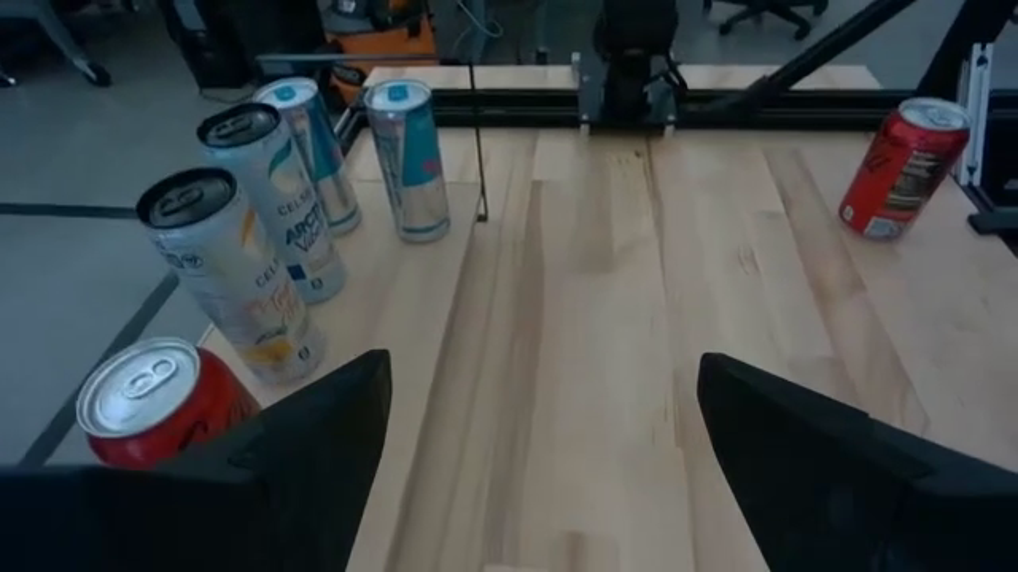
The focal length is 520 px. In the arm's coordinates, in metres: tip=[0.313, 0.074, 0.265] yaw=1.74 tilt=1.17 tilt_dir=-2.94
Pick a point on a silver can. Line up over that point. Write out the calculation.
Silver can: at (196, 213)
Spot straight below the gripper: below the image
Error right in the image ≈ -0.187 m
Error up in the image ≈ 0.164 m
Image right, in the arm's axes = (cos(yaw), sin(yaw)) = (cos(1.74), sin(1.74)) = (-0.168, 0.986)
Image up, in the arm's axes = (-sin(yaw), cos(yaw)) = (-0.986, -0.168)
Move = error right * image right + error up * image up = -0.187 * (-0.168, 0.986) + 0.164 * (-0.986, -0.168) = (-0.130, -0.212) m
New position = tip + move = (0.313, 0.074) + (-0.130, -0.212) = (0.183, -0.138) m
Length of the move = sqrt((-0.130)^2 + (-0.212)^2) = 0.249 m
Lined up to begin with (within 0.02 m)? 0.249 >= 0.02, so no
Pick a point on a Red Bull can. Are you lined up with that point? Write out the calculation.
Red Bull can: at (398, 102)
Spot straight below the gripper: below the image
Error right in the image ≈ -0.103 m
Error up in the image ≈ 0.316 m
Image right, in the arm's axes = (cos(yaw), sin(yaw)) = (cos(1.74), sin(1.74)) = (-0.168, 0.986)
Image up, in the arm's axes = (-sin(yaw), cos(yaw)) = (-0.986, -0.168)
Move = error right * image right + error up * image up = -0.103 * (-0.168, 0.986) + 0.316 * (-0.986, -0.168) = (-0.294, -0.155) m
New position = tip + move = (0.313, 0.074) + (-0.294, -0.155) = (0.019, -0.081) m
Length of the move = sqrt((-0.294)^2 + (-0.155)^2) = 0.332 m
Lined up (within 0.02 m)? 0.332 >= 0.02, so no
